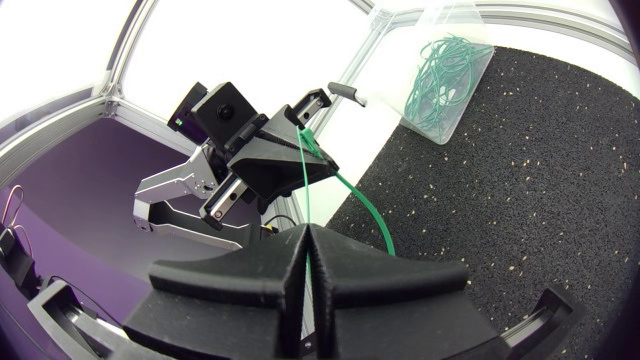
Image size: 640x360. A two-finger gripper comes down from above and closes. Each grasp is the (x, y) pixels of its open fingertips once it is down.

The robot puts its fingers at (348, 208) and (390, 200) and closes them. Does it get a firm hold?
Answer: No

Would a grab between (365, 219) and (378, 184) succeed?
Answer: Yes

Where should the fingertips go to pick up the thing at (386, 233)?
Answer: [[334, 235], [381, 191]]

